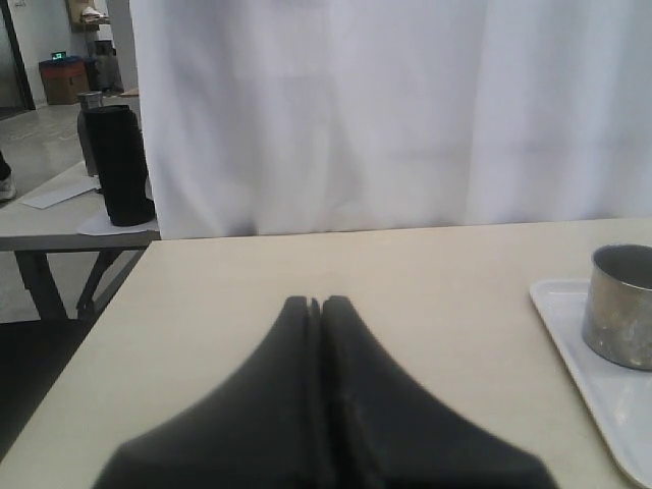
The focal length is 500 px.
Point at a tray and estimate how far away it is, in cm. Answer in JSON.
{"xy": [616, 392], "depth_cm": 39.0}
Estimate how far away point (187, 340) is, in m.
0.486
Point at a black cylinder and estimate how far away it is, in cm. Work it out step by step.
Location: (112, 126)
Endpoints: (107, 106), (137, 224)
Size in pixels = sqrt((137 - 107)^2 + (224 - 106)^2) = 122 px
True size: about 17.9 cm
Depth = focal length * true size / size in pixels = 500 * 17.9 / 122 = 73.4 cm
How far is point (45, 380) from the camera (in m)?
0.467
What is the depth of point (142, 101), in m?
0.601
